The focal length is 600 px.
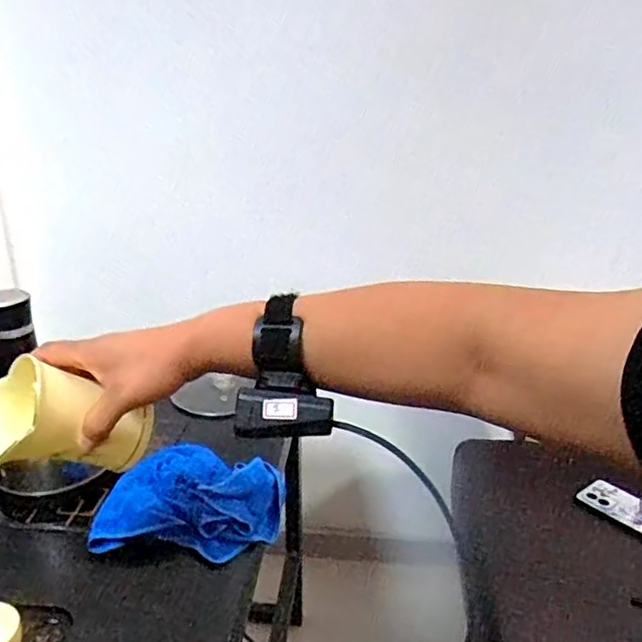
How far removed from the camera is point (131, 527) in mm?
628

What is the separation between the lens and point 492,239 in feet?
2.782

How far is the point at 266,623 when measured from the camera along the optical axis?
1.183 m

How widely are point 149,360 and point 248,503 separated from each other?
0.951 ft

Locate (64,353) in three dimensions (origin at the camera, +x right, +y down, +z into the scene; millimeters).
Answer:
(-196, 25, 463)

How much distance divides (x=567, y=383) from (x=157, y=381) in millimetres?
277

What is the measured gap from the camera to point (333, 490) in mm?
1244

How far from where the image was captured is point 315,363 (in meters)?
0.436

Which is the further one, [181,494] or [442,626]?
[442,626]

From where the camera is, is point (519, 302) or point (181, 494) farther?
point (181, 494)

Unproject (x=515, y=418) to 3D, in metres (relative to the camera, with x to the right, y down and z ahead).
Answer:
(0.122, 0.061, 0.375)

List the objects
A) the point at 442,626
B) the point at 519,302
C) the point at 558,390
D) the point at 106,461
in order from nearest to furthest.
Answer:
1. the point at 558,390
2. the point at 519,302
3. the point at 106,461
4. the point at 442,626

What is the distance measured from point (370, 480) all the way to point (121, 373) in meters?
0.875

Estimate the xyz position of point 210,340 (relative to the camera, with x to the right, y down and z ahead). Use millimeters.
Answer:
(-81, 15, 444)

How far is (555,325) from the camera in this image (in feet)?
1.104

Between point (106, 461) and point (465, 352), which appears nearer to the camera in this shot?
point (465, 352)

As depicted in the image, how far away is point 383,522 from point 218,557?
2.398ft

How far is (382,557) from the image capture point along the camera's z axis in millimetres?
1294

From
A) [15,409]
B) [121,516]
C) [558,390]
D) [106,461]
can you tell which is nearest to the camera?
[558,390]

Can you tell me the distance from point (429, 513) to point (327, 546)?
0.234m

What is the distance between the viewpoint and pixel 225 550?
625mm

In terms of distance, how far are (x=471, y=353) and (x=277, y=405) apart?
0.141 m

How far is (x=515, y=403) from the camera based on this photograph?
14.49 inches
